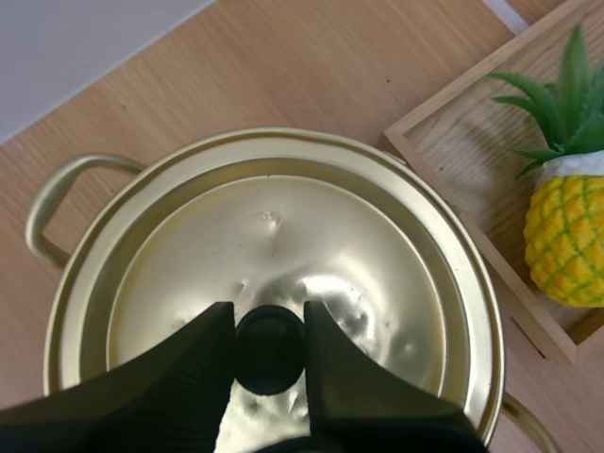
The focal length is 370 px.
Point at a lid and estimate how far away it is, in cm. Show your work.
Location: (288, 217)
Endpoints: (77, 250), (494, 296)
Size in the image = sqrt((494 - 77)**2 + (296 - 250)**2) = 420 px
True size ~ 17.1 cm
Distance from the camera = focal length * true size / size in the image = 370 * 17.1 / 420 = 15.1 cm
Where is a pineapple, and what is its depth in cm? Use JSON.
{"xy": [564, 217], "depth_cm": 17.1}
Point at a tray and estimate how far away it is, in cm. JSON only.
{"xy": [451, 139], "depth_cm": 22.8}
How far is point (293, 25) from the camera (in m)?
0.255
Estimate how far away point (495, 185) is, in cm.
22.2
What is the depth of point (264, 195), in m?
0.161
